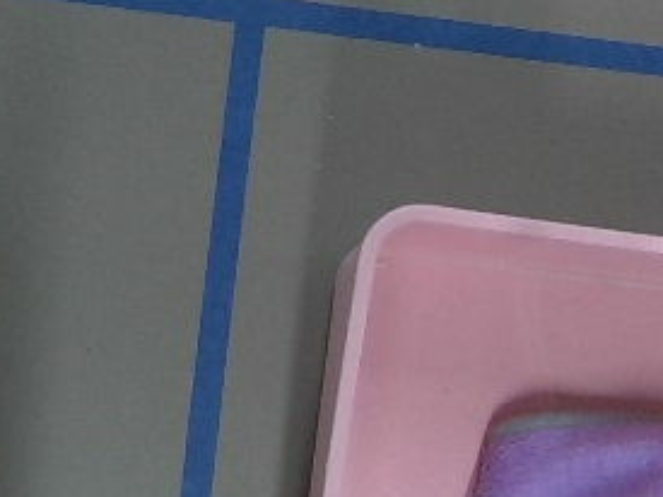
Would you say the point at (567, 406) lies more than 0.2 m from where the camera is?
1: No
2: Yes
2
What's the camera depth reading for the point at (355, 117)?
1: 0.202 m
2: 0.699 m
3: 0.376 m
3
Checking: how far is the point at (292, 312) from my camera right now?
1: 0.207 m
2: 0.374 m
2
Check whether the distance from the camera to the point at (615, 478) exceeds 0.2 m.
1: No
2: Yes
2
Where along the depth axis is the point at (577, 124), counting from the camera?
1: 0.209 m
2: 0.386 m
2
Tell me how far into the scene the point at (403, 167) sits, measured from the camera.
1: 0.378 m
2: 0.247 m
1
